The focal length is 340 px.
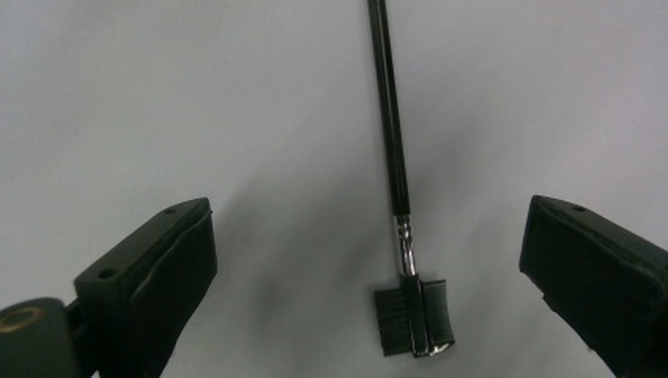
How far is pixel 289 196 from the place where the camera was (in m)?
0.12

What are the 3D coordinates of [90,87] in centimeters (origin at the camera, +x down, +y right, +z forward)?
(-3.2, -7.7, 10.7)

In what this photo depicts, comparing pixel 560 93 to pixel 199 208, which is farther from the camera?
pixel 560 93

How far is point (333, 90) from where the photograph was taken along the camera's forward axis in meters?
0.11

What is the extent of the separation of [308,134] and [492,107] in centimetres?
6.5

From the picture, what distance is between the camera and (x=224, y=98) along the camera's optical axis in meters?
0.11

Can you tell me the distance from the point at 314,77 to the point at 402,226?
58 millimetres

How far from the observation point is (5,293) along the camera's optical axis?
4.25 inches

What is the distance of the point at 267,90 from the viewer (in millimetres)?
112

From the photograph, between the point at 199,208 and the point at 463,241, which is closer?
the point at 199,208

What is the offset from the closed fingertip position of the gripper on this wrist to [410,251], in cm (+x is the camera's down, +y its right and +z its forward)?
(1.4, 1.7, 0.5)

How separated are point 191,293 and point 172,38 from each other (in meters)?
0.08

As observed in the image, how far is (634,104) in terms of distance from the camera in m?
0.12

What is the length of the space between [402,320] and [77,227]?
0.11 metres

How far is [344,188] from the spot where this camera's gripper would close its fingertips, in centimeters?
1.0

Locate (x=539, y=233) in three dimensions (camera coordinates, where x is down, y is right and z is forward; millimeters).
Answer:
(11, 51, 85)

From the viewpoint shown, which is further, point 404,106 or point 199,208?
point 404,106

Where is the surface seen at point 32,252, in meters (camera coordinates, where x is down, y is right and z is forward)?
(0.020, -0.097, 0.108)

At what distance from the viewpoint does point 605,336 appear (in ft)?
0.22

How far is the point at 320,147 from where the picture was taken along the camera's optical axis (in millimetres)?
115

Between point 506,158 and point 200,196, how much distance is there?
10.6 centimetres

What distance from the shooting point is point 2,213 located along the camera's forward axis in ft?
0.35

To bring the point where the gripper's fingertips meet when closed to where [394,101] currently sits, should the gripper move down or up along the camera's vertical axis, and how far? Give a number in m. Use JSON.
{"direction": "up", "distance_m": 0.037}

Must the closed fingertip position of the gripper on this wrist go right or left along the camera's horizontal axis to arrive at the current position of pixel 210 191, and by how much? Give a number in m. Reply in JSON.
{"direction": "left", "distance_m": 0.051}

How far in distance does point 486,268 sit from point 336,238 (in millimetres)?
56
